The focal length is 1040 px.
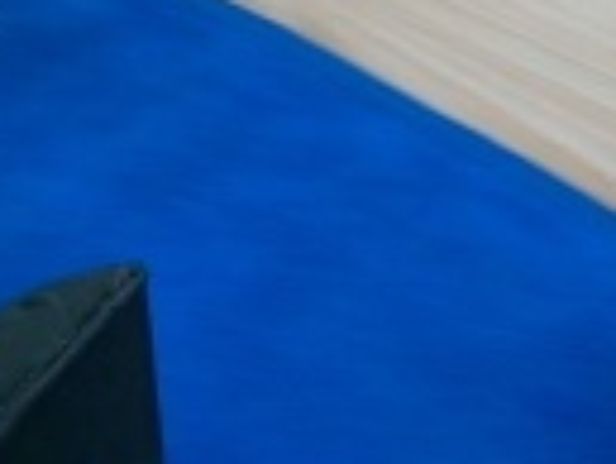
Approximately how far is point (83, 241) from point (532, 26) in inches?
3.90

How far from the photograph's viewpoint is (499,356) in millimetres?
174

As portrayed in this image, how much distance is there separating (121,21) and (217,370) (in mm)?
88

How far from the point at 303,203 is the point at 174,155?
29 mm

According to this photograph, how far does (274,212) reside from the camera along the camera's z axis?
19.9 centimetres

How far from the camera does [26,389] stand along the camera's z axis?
3.15 inches

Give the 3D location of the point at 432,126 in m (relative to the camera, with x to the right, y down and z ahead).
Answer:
(0.025, -0.021, 0.203)

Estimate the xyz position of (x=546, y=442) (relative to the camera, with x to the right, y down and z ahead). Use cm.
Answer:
(3.9, 3.4, 16.5)

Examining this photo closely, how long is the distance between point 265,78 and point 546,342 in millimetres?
82

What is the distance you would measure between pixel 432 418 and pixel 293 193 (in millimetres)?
53

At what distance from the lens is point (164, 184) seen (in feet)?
0.682

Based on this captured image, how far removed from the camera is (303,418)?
17.6cm

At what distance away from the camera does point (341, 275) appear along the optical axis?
0.189m

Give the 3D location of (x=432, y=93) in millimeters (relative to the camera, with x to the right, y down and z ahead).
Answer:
(26, -28, 209)

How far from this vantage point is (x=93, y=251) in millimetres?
202

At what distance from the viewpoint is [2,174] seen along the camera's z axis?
0.217 meters

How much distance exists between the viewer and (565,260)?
7.13 inches
